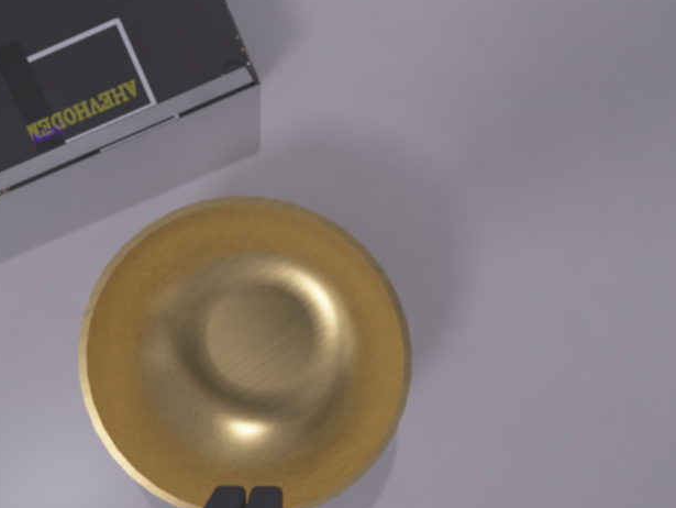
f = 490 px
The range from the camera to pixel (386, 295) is 185 mm.
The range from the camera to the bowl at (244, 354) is 221 mm.
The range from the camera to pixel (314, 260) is 210 mm.
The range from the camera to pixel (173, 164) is 218 mm.
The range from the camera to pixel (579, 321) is 225 mm.
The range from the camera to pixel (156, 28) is 185 mm.
